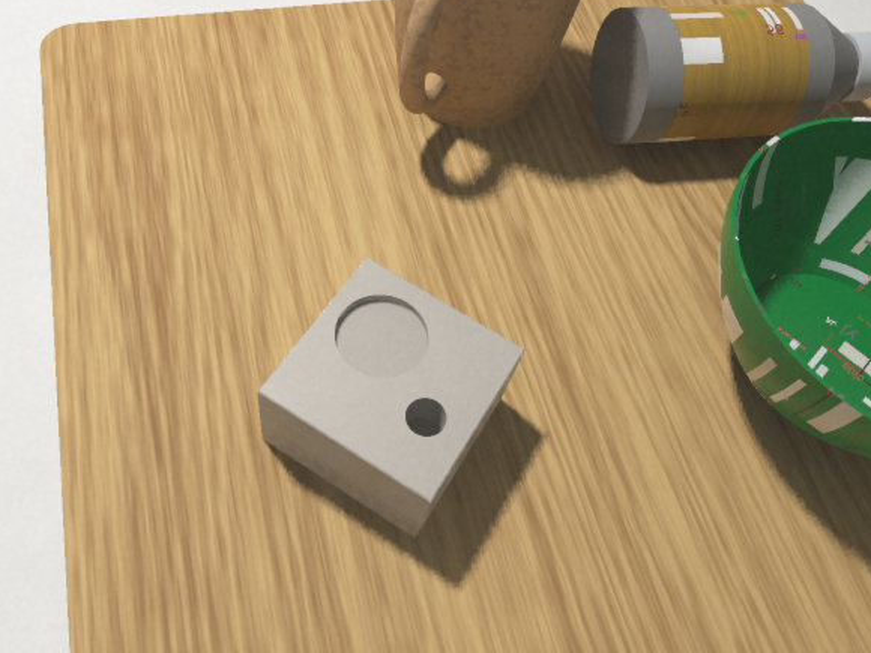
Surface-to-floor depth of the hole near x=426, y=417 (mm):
16
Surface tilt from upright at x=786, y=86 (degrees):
31
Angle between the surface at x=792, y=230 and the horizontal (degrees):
57
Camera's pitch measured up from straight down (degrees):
30
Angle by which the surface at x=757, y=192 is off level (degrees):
68
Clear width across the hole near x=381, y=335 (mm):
30
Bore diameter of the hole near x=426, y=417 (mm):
12
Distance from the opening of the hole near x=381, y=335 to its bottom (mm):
3
